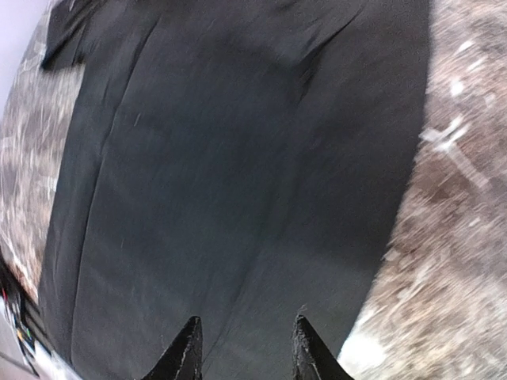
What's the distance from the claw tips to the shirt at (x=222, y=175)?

~13.0 centimetres

